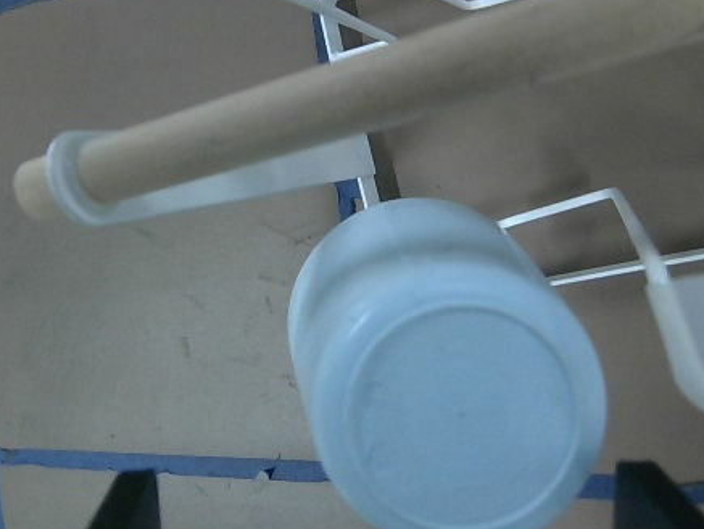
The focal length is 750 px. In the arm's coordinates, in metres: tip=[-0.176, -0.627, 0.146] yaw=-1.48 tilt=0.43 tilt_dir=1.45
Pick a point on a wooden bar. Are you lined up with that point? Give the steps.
Wooden bar: pixel (453, 92)
Where the gripper would land: (382, 483)
Offset right in the image ≈ 0.025 m
Offset up in the image ≈ 0.077 m
Image right, in the arm's axes = (cos(yaw), sin(yaw)) = (cos(-1.48), sin(-1.48)) = (0.091, -0.996)
Image up, in the arm's axes = (-sin(yaw), cos(yaw)) = (0.996, 0.091)
Move = offset right · image right + offset up · image up = 0.025 · (0.091, -0.996) + 0.077 · (0.996, 0.091) = (0.079, -0.018) m
New position = tip + move = (-0.176, -0.627) + (0.079, -0.018) = (-0.097, -0.645) m
Length of the move = √(0.079² + (-0.018)²) = 0.081 m
Lined up (within 0.02 m)? 0.081 ≥ 0.02, so no
